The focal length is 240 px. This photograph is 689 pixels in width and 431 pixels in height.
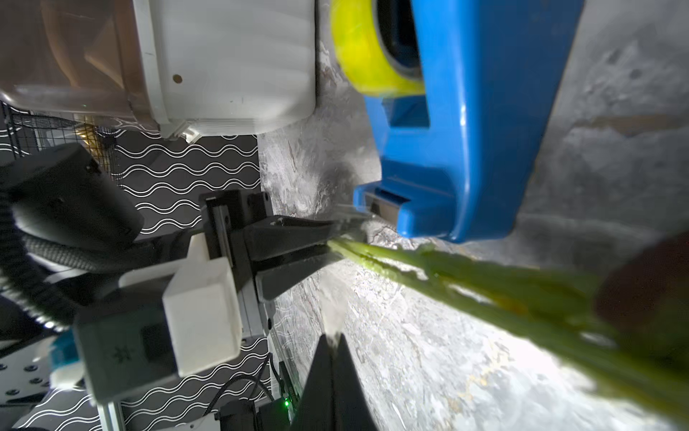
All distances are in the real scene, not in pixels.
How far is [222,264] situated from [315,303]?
216mm

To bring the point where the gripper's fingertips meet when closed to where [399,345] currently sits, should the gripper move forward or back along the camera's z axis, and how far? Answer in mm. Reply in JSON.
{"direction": "forward", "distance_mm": 64}

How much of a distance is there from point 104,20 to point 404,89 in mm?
206

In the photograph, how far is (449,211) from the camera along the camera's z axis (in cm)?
8.0

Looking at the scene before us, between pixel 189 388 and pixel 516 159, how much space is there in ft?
2.93

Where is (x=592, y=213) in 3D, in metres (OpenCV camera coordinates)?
(0.075, 0.001, 0.070)

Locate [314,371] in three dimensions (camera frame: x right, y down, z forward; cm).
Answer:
(-0.6, 4.5, 7.3)

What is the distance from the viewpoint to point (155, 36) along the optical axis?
0.537 feet

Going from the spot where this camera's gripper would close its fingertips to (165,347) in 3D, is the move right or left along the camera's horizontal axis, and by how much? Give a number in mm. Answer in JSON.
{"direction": "left", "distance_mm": 66}

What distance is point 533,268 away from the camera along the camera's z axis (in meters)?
0.09

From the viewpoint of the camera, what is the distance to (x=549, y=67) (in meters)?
0.07

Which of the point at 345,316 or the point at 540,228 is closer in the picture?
the point at 540,228

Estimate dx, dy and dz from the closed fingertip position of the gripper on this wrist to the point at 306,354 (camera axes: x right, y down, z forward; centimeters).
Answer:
(-4.3, 15.6, 27.7)

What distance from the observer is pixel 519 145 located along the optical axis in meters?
0.07

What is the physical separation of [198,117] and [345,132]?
12.1 centimetres

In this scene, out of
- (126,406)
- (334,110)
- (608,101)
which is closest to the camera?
(608,101)

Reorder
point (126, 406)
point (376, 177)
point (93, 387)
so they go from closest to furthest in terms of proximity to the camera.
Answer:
point (93, 387), point (376, 177), point (126, 406)

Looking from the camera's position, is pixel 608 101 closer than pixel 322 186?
Yes

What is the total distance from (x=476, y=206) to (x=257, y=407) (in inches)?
22.46

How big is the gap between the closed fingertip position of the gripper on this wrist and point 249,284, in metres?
0.09

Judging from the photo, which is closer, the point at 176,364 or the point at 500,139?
the point at 500,139

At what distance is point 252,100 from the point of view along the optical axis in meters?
0.20

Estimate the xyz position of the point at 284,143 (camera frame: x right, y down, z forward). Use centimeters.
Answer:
(-7.7, -9.6, 36.9)

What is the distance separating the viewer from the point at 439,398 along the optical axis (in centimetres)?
13.2

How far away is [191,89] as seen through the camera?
0.589 ft

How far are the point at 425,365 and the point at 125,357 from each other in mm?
144

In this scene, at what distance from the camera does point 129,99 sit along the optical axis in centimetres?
16.9
